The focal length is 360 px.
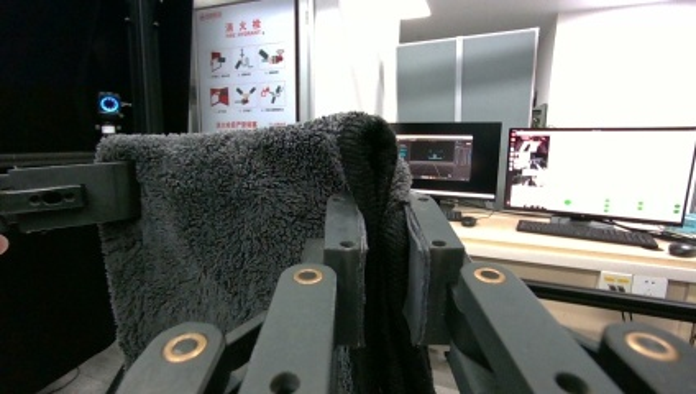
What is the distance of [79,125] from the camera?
131.3cm

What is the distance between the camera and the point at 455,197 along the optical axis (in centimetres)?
173.5

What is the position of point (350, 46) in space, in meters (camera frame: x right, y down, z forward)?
(0.015, -0.704, 1.672)

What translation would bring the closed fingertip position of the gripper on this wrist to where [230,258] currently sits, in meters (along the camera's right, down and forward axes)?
(-0.054, 0.017, 0.025)

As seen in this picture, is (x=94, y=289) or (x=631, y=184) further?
(x=94, y=289)

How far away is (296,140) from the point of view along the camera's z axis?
112 mm

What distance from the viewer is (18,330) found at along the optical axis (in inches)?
54.27

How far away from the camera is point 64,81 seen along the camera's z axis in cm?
126.0

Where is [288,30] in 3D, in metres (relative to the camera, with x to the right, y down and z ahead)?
(-0.243, -0.682, 1.459)

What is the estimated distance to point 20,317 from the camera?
1375 mm

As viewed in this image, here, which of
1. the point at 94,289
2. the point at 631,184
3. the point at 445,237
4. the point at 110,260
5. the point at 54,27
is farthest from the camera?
the point at 94,289

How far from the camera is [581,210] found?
1456mm

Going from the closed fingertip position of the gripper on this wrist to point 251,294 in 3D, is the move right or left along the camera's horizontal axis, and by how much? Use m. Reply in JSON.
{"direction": "left", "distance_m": 0.045}

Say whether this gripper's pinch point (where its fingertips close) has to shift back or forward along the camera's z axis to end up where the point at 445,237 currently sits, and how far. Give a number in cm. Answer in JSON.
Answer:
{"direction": "back", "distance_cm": 3.1}

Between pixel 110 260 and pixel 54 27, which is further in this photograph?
pixel 54 27

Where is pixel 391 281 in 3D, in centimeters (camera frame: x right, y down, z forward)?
(1.1, 2.2, 9.2)

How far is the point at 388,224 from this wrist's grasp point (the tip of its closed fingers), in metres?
0.018

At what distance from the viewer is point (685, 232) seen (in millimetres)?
1305

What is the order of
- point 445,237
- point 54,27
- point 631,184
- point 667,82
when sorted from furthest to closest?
point 667,82
point 631,184
point 54,27
point 445,237

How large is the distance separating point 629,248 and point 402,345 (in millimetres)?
1457

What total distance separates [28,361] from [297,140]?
76.43 inches

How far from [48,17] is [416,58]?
1564 millimetres

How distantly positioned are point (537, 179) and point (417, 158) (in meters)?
0.544

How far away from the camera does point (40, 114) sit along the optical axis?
1.208 metres

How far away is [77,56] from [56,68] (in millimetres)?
88

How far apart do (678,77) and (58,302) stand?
3.917 metres
